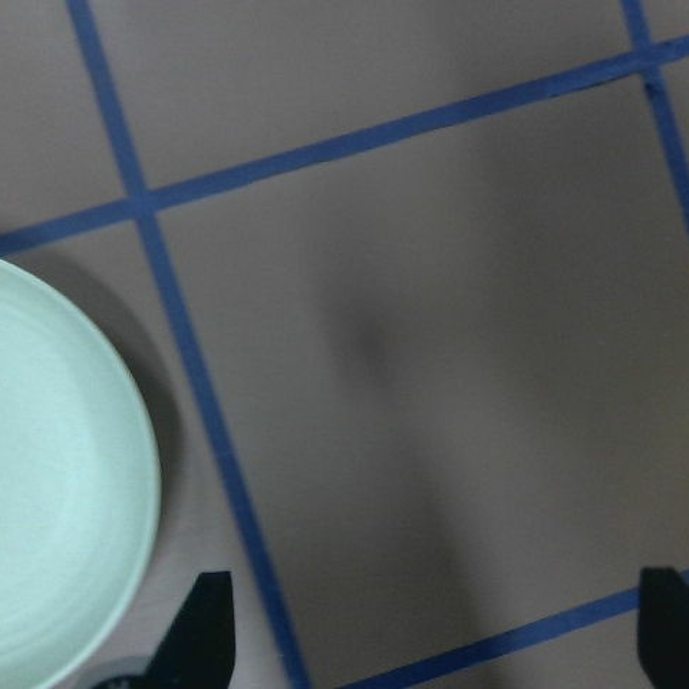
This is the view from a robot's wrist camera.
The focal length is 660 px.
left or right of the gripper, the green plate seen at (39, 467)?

left

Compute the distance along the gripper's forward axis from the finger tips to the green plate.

13.5 centimeters

